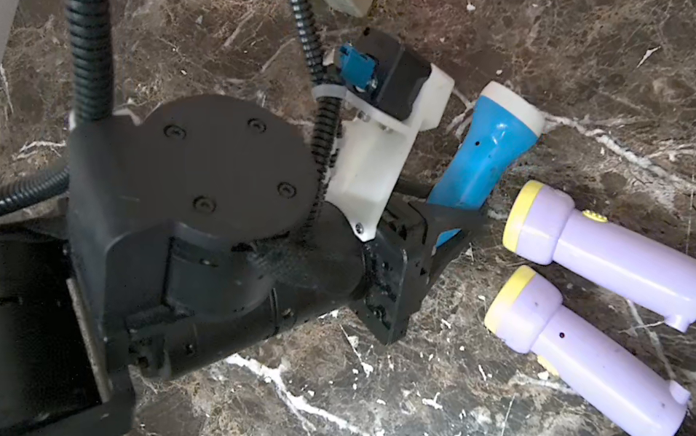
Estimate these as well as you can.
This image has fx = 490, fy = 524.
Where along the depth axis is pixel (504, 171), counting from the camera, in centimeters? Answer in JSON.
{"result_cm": 33.8}

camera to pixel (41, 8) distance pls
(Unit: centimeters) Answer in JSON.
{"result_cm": 63.9}

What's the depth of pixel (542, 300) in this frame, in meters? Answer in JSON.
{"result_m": 0.274}

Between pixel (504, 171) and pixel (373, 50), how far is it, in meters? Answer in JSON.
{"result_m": 0.149}

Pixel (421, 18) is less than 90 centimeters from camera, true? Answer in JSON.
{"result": true}

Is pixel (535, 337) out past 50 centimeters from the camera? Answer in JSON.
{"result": false}

